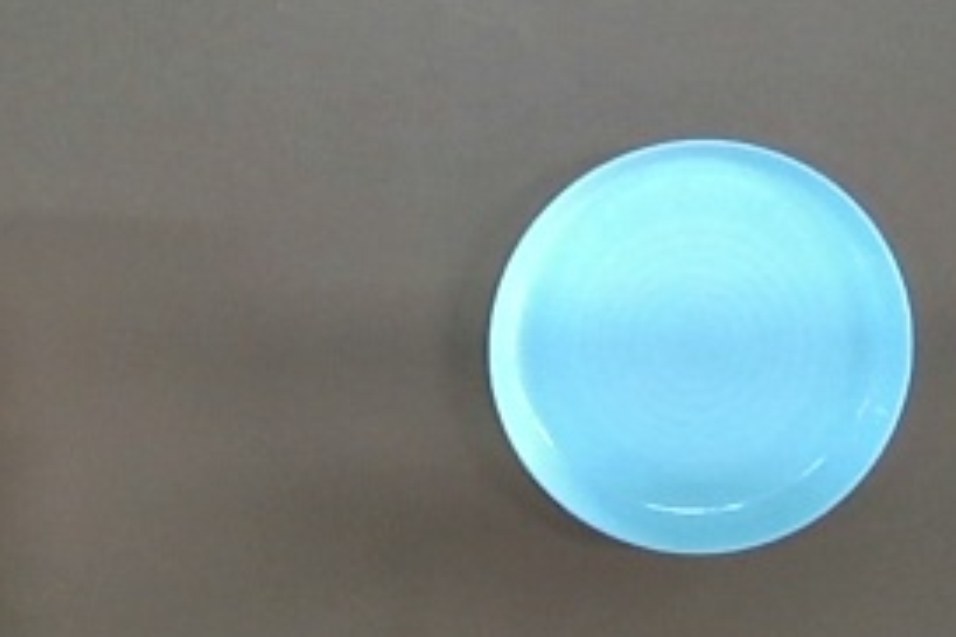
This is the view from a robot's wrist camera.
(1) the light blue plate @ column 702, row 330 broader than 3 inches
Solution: yes
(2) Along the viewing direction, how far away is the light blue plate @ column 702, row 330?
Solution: 23.7 inches
